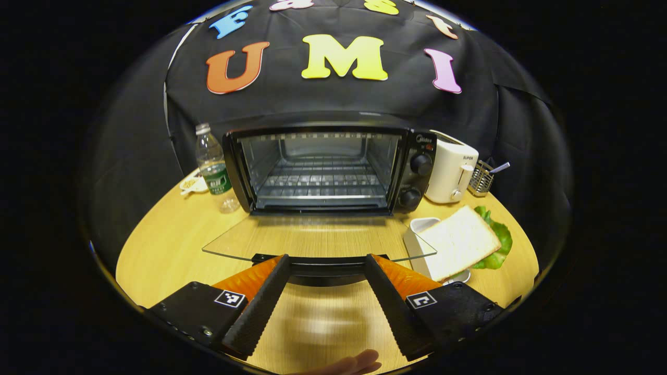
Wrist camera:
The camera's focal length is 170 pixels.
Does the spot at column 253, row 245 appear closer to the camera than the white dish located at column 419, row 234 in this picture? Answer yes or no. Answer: No
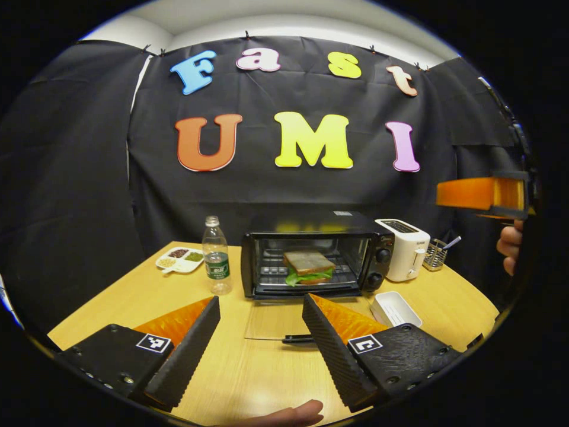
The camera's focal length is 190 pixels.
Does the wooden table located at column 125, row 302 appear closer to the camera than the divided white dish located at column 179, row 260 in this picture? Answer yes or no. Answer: Yes
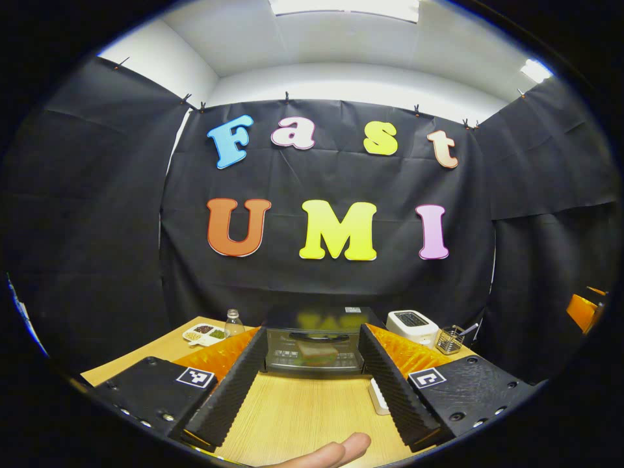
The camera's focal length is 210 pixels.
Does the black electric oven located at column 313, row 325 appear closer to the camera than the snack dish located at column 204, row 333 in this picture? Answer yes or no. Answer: Yes
